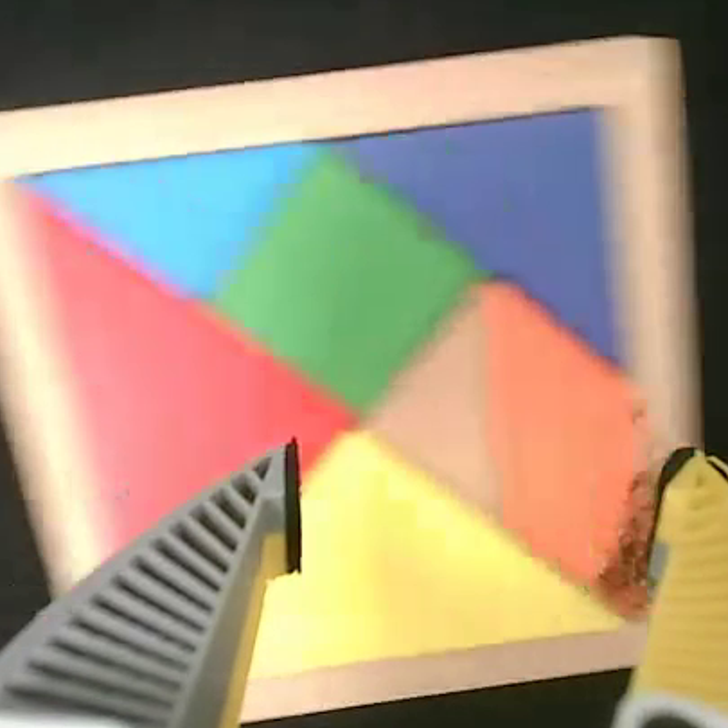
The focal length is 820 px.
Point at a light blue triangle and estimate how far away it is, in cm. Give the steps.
Pixel: (182, 216)
Endpoints: (168, 159), (183, 291)
Size in pixels = √((183 - 168)² + (291 - 159)²) = 133 px
True size ≈ 2.3 cm
Distance = focal length · true size / size in pixels = 820 · 2.3 / 133 = 14.2 cm
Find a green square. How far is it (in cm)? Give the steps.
Pixel: (349, 279)
Endpoints: (283, 358), (406, 203)
Size in pixels = √((406 - 283)² + (358 - 203)²) = 198 px
True size ≈ 3.6 cm
Distance = focal length · true size / size in pixels = 820 · 3.6 / 198 = 14.9 cm
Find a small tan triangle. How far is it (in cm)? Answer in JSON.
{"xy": [428, 414], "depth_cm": 15.6}
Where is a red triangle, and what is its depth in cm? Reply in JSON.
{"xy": [182, 399], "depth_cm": 15.1}
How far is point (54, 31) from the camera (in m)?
0.136
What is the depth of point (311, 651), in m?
0.167
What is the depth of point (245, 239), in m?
0.145
